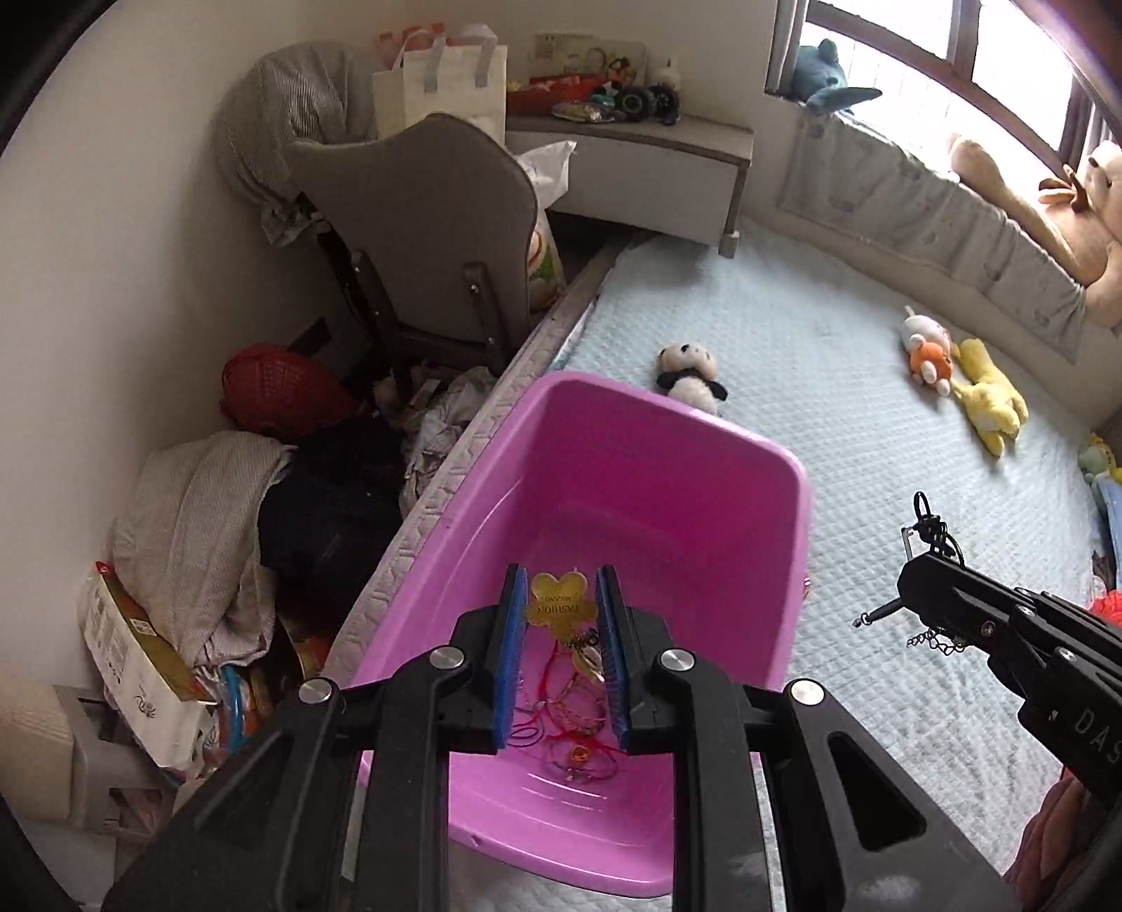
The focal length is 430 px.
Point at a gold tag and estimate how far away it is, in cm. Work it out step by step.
Position in the image: (559, 606)
Edges: (531, 581), (590, 622)
Span in the image = √((590 - 531)² + (622 - 581)²) = 72 px
Real span ≈ 2.1 cm
Distance from the camera = focal length × real span / span in the image = 430 × 2.1 / 72 = 12.5 cm
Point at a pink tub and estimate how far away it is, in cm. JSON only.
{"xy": [594, 473], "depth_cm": 44.3}
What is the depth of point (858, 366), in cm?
66.2
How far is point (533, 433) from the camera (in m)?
0.364
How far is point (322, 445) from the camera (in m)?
0.707
